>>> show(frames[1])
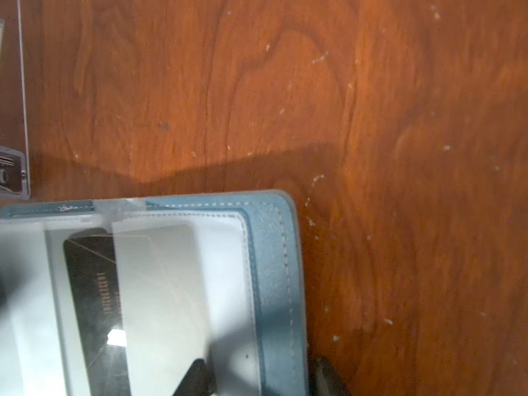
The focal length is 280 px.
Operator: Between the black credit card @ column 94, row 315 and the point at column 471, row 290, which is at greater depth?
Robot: The black credit card @ column 94, row 315 is farther.
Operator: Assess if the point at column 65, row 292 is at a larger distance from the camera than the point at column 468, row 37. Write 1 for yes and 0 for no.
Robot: 1
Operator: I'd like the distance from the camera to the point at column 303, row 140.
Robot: Depth: 9.4 cm.
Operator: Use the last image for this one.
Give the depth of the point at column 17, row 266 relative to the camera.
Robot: Estimated at 10.9 cm.
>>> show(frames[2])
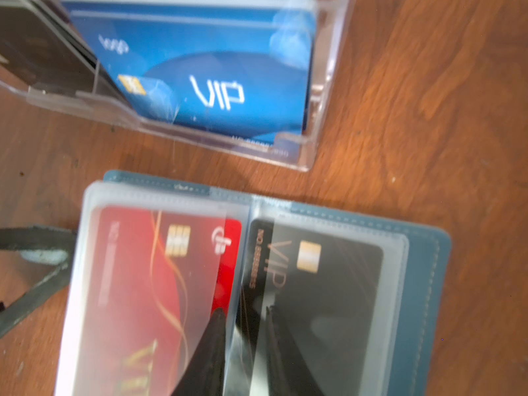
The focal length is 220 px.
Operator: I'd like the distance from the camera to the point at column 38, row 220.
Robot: Maybe 14.1 cm.
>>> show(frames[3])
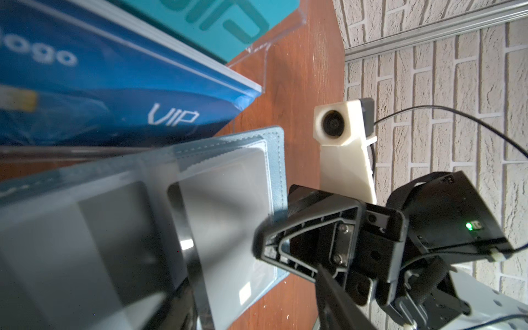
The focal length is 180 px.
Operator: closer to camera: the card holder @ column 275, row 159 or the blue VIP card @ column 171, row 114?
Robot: the blue VIP card
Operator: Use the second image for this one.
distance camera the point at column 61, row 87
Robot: Estimated at 12.1 cm.
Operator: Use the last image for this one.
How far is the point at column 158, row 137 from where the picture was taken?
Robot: Estimated at 8.6 cm.
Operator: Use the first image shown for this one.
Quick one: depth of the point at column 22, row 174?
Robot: I'd estimate 14.6 cm.
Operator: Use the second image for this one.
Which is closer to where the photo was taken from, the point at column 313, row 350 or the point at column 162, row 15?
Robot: The point at column 162, row 15, it seems.
